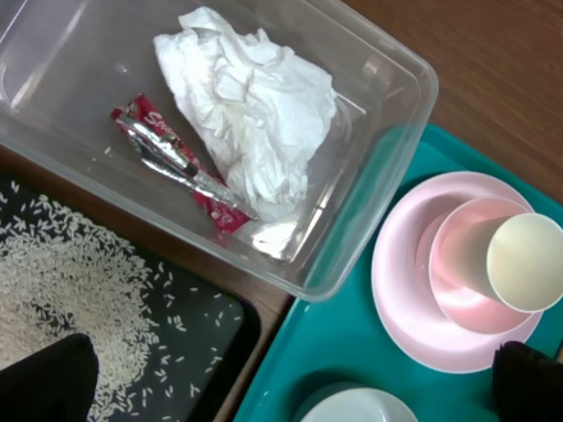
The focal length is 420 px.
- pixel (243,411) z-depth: 0.357 m
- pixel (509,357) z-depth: 0.088 m
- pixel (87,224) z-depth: 0.343 m
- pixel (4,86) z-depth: 0.330 m
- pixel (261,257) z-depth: 0.363 m
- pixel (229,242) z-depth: 0.356 m
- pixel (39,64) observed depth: 0.335 m
